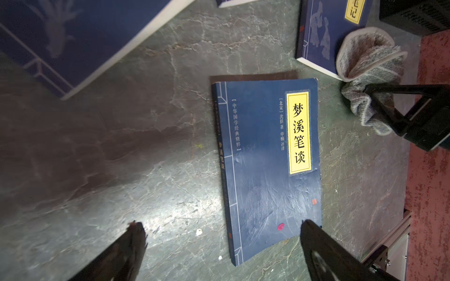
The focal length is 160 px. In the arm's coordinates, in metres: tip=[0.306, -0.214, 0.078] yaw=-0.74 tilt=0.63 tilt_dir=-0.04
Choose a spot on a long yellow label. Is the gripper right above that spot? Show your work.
Long yellow label: at (297, 102)
Going straight down, the gripper lands at: (190, 189)
Offset right in the picture: about 0.131 m
Offset up in the picture: about 0.084 m
Picture right, in the arm's axes = (cos(yaw), sin(yaw)) = (cos(-0.74), sin(-0.74)) = (0.738, -0.674)
Picture up, in the arm's axes = (-sin(yaw), cos(yaw)) = (0.674, 0.738)
Move = offset right * picture right + offset up * picture up = 0.131 * (0.738, -0.674) + 0.084 * (0.674, 0.738) = (0.153, -0.026) m
Goal = tip + move = (0.306, -0.214) + (0.153, -0.026) = (0.459, -0.240) m
Length of the move = sqrt(0.153^2 + (-0.026)^2) = 0.155 m
Lined up (within 0.02 m)? 0.155 >= 0.02, so no
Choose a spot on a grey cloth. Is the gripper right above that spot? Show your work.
Grey cloth: at (371, 59)
Going straight down, the gripper lands at: (190, 189)
Offset right in the picture: about 0.252 m
Offset up in the picture: about 0.145 m
Picture right, in the arm's axes = (cos(yaw), sin(yaw)) = (cos(-0.74), sin(-0.74)) = (0.738, -0.674)
Picture up, in the arm's axes = (-sin(yaw), cos(yaw)) = (0.674, 0.738)
Move = offset right * picture right + offset up * picture up = 0.252 * (0.738, -0.674) + 0.145 * (0.674, 0.738) = (0.284, -0.063) m
Goal = tip + move = (0.306, -0.214) + (0.284, -0.063) = (0.590, -0.277) m
Length of the move = sqrt(0.284^2 + (-0.063)^2) = 0.291 m
Lined up (within 0.02 m)? 0.291 >= 0.02, so no
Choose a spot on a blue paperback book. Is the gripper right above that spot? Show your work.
Blue paperback book: at (66, 39)
Going straight down, the gripper lands at: (190, 189)
Offset right in the picture: about -0.078 m
Offset up in the picture: about 0.108 m
Picture right, in the arm's axes = (cos(yaw), sin(yaw)) = (cos(-0.74), sin(-0.74)) = (0.738, -0.674)
Picture up, in the arm's axes = (-sin(yaw), cos(yaw)) = (0.674, 0.738)
Move = offset right * picture right + offset up * picture up = -0.078 * (0.738, -0.674) + 0.108 * (0.674, 0.738) = (0.015, 0.132) m
Goal = tip + move = (0.306, -0.214) + (0.015, 0.132) = (0.321, -0.082) m
Length of the move = sqrt(0.015^2 + 0.132^2) = 0.133 m
Lined up (within 0.02 m)? 0.133 >= 0.02, so no
